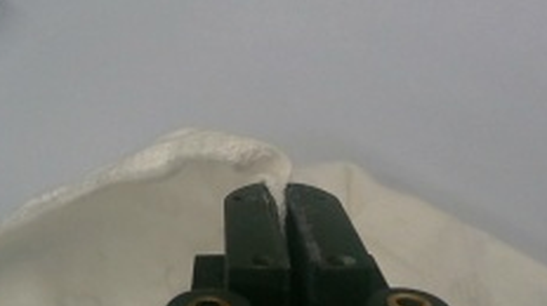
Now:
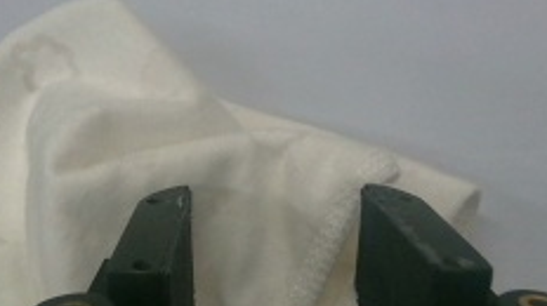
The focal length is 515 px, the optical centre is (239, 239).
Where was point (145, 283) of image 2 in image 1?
on the gripper
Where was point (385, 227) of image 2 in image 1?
on the gripper
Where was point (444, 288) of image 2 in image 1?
on the gripper
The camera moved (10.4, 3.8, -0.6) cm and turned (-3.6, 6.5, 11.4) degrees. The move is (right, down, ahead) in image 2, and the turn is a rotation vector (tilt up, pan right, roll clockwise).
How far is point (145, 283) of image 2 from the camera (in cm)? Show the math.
Match in image 1: it moves with the camera, so can't triangulate
Depth ≈ 7.7 cm
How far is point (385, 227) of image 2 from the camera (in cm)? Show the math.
Match in image 1: it moves with the camera, so can't triangulate
Depth ≈ 9.1 cm
